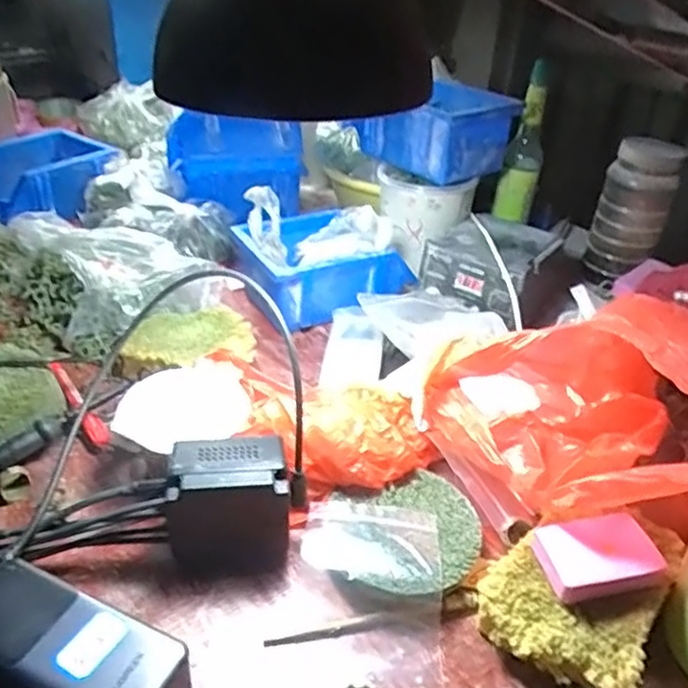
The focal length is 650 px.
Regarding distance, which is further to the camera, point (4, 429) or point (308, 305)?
point (308, 305)

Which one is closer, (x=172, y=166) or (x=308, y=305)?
(x=308, y=305)

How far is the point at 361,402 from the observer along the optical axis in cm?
53.1

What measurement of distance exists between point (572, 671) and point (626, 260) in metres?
0.566

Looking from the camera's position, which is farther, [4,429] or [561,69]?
[561,69]

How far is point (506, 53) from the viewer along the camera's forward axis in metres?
1.584

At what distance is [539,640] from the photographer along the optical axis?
38.4 centimetres

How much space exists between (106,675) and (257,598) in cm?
11.9

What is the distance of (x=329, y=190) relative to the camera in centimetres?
104.1

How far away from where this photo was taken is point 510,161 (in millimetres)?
836

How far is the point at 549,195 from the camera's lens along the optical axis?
5.464 ft

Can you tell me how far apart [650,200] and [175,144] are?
0.594 m

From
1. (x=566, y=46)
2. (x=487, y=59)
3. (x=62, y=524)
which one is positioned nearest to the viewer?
(x=62, y=524)

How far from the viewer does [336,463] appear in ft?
1.539

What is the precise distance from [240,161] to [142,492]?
1.752 ft

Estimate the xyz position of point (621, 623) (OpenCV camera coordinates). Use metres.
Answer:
(0.164, 0.166, 0.386)

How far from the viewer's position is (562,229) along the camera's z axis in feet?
3.177

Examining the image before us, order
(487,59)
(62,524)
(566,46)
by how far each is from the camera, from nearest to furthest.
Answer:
(62,524) < (566,46) < (487,59)

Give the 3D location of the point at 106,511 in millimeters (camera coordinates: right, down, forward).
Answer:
(-153, 108, 421)

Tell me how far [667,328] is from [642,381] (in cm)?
8.7

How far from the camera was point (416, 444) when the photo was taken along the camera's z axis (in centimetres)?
51.8

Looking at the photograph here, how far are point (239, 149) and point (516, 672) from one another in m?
0.659

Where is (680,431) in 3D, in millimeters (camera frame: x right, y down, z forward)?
(272, 71, 526)
